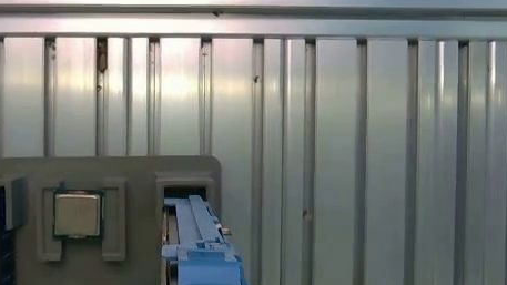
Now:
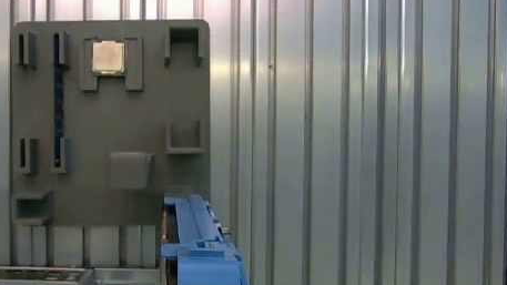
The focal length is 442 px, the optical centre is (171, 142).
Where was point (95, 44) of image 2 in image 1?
[59, 197]
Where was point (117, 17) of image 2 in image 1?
[91, 149]
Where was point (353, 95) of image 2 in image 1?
[421, 256]
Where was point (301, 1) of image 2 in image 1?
[349, 125]
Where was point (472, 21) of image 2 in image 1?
out of view
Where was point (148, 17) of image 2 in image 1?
[134, 149]
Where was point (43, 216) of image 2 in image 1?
out of view
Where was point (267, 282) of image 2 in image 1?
out of view
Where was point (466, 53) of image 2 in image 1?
out of view
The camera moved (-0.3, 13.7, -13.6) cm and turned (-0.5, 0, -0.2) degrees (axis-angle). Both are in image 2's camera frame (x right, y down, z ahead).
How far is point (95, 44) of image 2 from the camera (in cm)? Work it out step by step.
Same point in image 1: (59, 197)
Lens distortion: small
Without the rotation = (59, 197) rotated by (0.5, 0, 0.2) degrees = (59, 193)
Parallax in y = 193 - 44 = 149 px
Pixels from centre = 193 - 142 = 51 px
Depth = (focal length * move down - pixels from centre * move ahead) / parallax = (442 * 13.7 - 51 * (-13.6)) / 149 = (6055.4 - (-693.6)) / 149 = 6749 / 149 = 45.3 cm
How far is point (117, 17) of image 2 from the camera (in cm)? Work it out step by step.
Same point in image 1: (91, 149)
Lens distortion: small
Without the rotation = (91, 149) rotated by (0.5, 0, 0.2) degrees = (91, 145)
Parallax in y = 145 - 17 = 128 px
Pixels from centre = 145 - 142 = 3 px
Depth = (focal length * move down - pixels from centre * move ahead) / parallax = (442 * 13.7 - 3 * (-13.6)) / 128 = (6055.4 - (-40.8)) / 128 = 6096.2 / 128 = 47.6 cm
